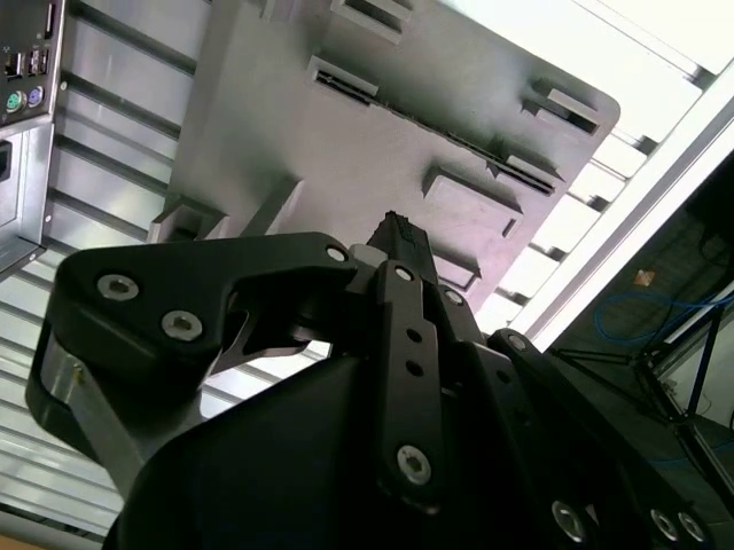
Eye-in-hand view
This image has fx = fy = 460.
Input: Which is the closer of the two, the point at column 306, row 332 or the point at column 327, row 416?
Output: The point at column 327, row 416
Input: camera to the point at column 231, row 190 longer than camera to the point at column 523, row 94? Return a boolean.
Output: True
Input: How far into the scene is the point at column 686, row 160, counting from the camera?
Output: Approximately 25.4 cm
